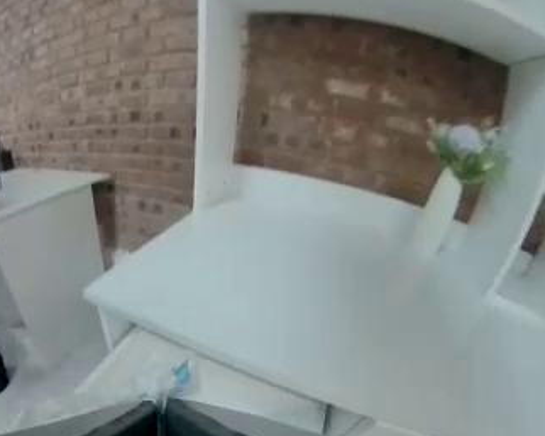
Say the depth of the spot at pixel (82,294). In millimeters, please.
The depth is 842 mm.
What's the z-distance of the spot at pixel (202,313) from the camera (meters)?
Somewhere near 0.314 m.
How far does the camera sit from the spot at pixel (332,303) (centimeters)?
40.1 cm, roughly.
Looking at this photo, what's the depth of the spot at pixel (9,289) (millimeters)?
Its depth is about 495 mm.
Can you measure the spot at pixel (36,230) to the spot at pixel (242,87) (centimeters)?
Straight line: 81.3 cm.
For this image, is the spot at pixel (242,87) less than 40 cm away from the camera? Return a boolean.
false
